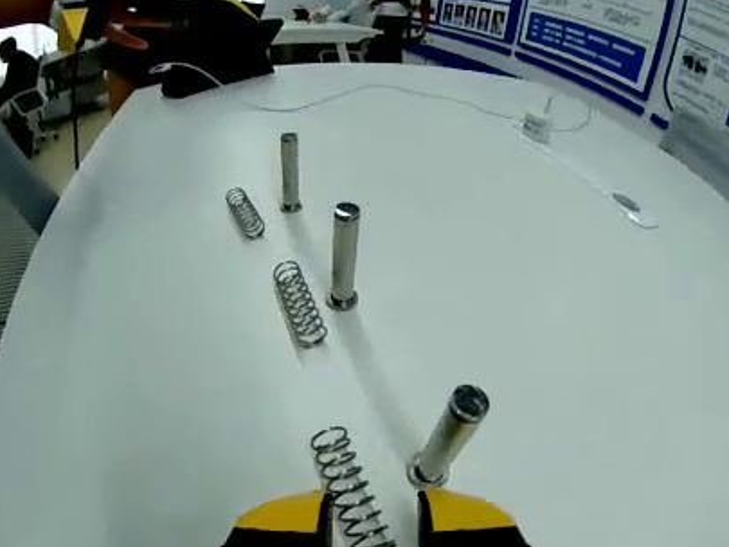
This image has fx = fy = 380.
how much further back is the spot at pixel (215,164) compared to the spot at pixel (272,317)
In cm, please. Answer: 13.8 cm
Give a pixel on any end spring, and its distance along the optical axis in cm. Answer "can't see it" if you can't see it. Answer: (350,493), 12.5 cm
